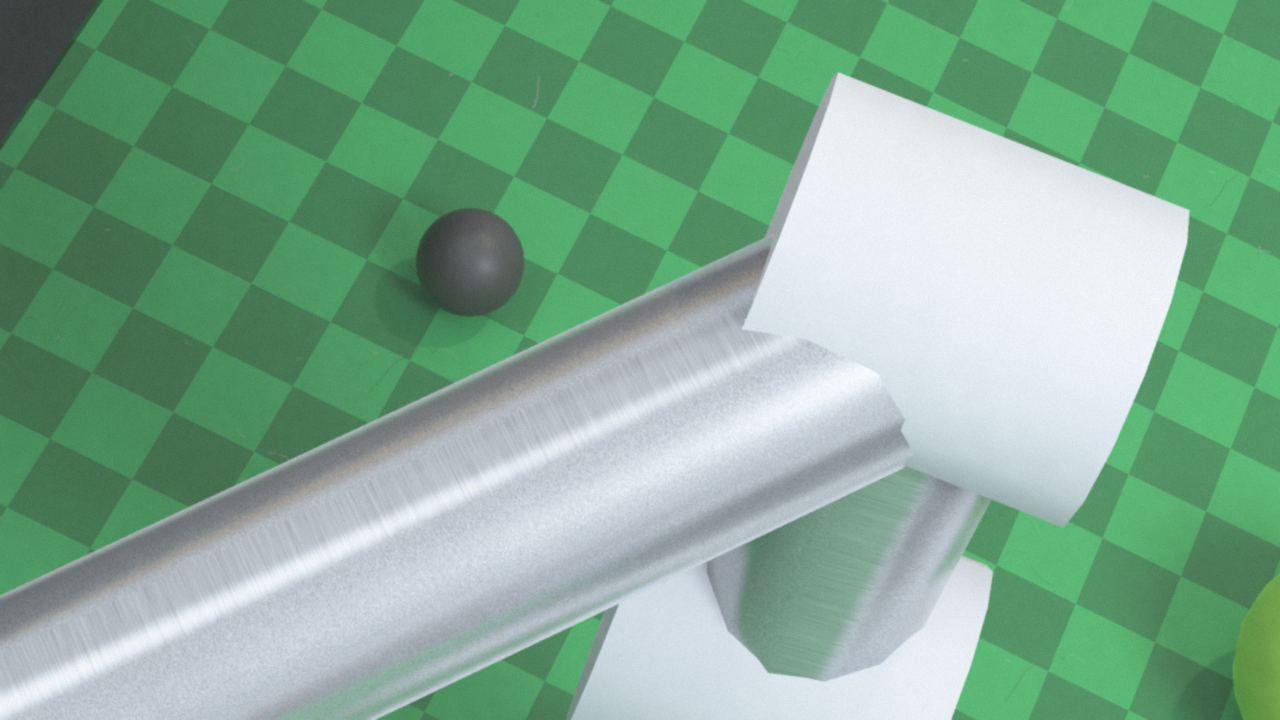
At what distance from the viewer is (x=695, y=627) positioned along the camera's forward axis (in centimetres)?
95.8

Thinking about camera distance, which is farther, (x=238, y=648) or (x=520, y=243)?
(x=520, y=243)

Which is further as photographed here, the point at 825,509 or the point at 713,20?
the point at 713,20

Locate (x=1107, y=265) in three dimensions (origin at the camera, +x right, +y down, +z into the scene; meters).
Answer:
(0.104, -0.021, 0.868)

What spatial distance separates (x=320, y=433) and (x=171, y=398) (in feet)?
0.16

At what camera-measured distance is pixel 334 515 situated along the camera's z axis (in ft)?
2.83

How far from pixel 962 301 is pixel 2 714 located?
0.23 meters

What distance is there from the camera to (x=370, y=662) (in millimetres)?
862

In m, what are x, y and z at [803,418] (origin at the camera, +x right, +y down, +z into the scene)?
(0.037, 0.013, 0.869)

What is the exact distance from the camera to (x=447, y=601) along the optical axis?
862 mm

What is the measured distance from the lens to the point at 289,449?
120.8cm

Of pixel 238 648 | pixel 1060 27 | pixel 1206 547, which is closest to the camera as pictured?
pixel 238 648

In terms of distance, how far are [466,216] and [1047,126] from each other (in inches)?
9.15

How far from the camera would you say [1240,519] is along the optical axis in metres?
1.28

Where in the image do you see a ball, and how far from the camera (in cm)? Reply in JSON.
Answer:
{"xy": [470, 262], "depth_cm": 122.4}

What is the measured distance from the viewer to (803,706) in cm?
96.0

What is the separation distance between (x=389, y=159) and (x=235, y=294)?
0.08 metres

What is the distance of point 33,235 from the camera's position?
1230 millimetres
